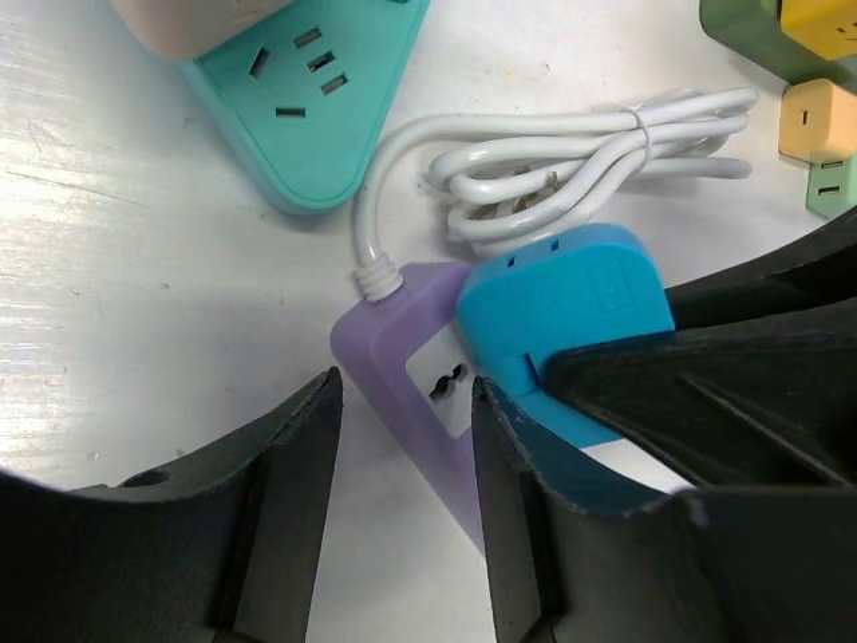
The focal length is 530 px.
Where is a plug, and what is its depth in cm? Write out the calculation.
Location: (817, 114)
Edges: (818, 79), (818, 162)
Apparent span = 162 - 79 = 83 px
True span ≈ 4.9 cm
Depth = focal length · true span / apparent span = 530 · 4.9 / 83 = 31.3 cm
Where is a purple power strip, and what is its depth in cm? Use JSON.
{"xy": [379, 335], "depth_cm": 15.2}
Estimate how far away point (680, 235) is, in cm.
28.1
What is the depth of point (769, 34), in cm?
27.7
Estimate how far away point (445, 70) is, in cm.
19.7
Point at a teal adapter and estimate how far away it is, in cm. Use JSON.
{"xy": [299, 90], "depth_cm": 13.6}
